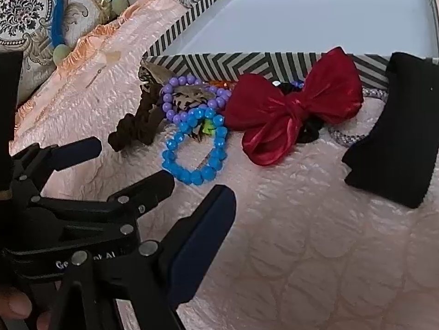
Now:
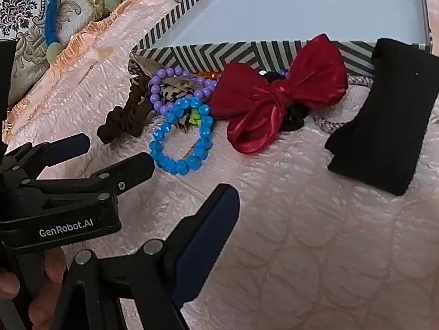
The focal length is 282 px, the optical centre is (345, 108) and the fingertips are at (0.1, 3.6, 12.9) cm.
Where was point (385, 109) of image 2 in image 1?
[400, 123]
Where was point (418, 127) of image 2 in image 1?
[433, 141]
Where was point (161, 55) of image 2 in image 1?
[173, 63]
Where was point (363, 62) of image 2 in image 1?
[378, 75]
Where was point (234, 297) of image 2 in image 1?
[252, 307]
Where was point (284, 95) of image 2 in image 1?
[300, 107]
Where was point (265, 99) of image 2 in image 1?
[281, 111]
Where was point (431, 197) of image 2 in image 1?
out of view
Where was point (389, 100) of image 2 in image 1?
[404, 114]
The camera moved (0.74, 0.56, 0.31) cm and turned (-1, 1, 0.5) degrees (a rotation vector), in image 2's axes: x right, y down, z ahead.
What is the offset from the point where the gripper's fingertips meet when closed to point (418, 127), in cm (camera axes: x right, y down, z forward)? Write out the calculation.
In image 1: (433, 141)
Lens distortion: too large to triangulate
Estimated depth ~ 15.9 cm
Right of the camera = (x - centre x) * depth / focal length = (418 - 345) * 15.9 / 282 = 4.1 cm
Down from the camera = (y - centre y) * depth / focal length = (127 - 108) * 15.9 / 282 = 1.1 cm
Offset = (right, down, depth) - fingertips = (4.1, 1.1, 15.9) - (0.1, 3.6, 12.9) = (4.0, -2.5, 3.0) cm
Would the fingertips close on that exact spot? no
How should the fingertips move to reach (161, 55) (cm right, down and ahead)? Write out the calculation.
In image 1: (173, 63)
Lens distortion: too large to triangulate
Estimated depth ~ 25.6 cm
Right of the camera ~ -20.0 cm
Down from the camera ~ -5.7 cm
Offset = (right, down, depth) - fingertips = (-20.0, -5.7, 25.6) - (0.1, 3.6, 12.9) = (-20.1, -9.3, 12.7) cm
Would the fingertips close on that exact spot? no
